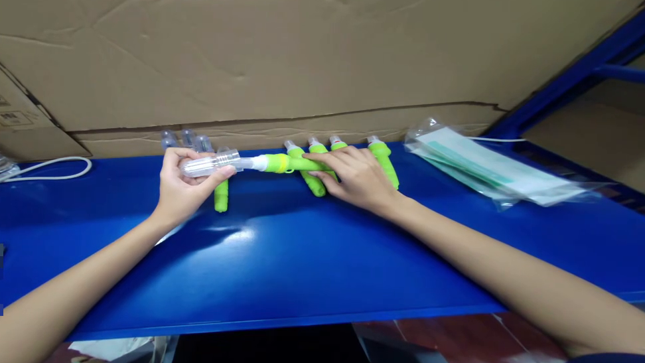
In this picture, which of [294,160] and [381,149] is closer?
[294,160]

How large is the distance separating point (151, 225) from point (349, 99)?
1.438 ft

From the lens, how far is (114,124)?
0.920 ft

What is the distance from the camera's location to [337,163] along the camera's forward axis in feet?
0.984

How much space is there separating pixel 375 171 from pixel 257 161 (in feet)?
0.498

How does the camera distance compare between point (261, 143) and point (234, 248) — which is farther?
point (261, 143)

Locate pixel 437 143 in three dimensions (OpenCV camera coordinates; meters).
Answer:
(0.205, -0.097, 0.534)

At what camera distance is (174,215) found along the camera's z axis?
20.2 cm

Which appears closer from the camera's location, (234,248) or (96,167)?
(234,248)

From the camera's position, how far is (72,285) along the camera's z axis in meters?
0.125

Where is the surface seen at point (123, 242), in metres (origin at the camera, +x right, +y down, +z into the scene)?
(-0.205, 0.087, 0.165)

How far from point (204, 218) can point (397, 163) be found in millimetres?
443

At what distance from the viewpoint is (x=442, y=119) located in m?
0.567

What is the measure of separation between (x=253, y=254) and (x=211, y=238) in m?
0.066

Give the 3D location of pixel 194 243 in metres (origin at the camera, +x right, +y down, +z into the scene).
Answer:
(-0.167, 0.113, 0.245)

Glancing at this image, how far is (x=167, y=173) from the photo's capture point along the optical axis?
8.00 inches

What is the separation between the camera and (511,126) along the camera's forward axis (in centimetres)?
64.9

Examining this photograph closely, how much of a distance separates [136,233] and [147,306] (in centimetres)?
10.7

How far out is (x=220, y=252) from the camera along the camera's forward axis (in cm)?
25.1

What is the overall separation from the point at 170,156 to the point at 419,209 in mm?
320

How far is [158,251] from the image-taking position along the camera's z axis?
8.56 inches
